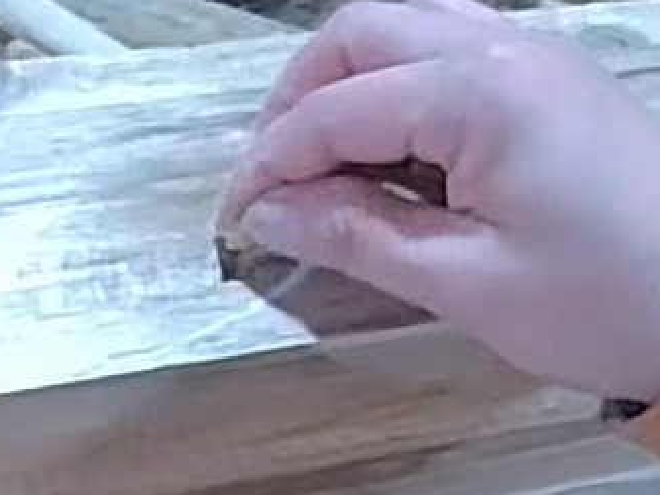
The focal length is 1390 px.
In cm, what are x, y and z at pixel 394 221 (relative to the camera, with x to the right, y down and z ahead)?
(1.4, -0.6, 30.0)

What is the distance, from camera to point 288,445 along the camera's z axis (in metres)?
0.355

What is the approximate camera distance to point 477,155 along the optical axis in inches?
11.17

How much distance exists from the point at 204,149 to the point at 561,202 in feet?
0.341

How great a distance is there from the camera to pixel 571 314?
28.6 cm

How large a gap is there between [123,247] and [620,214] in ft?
0.384

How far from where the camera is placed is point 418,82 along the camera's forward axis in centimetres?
29.0

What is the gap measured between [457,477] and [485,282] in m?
0.131

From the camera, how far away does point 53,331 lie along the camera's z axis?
0.309 m

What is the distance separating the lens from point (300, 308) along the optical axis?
0.321 m

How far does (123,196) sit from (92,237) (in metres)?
0.015

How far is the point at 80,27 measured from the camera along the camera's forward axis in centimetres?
108.4

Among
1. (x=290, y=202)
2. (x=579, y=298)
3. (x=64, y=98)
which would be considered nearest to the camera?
(x=579, y=298)

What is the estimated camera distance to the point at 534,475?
0.433 metres

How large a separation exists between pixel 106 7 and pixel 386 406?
2.828ft

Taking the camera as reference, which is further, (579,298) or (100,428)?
(100,428)

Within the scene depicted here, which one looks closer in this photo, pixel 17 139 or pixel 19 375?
pixel 19 375

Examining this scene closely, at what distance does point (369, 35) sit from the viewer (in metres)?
0.317

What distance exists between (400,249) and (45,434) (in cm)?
9.3

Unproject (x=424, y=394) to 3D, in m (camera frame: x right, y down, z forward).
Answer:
(0.024, 0.037, 0.352)

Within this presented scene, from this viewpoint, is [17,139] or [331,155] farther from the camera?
[17,139]

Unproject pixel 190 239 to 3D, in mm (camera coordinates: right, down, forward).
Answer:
(-33, -2, 329)

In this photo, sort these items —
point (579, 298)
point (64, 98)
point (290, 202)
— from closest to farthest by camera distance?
point (579, 298), point (290, 202), point (64, 98)
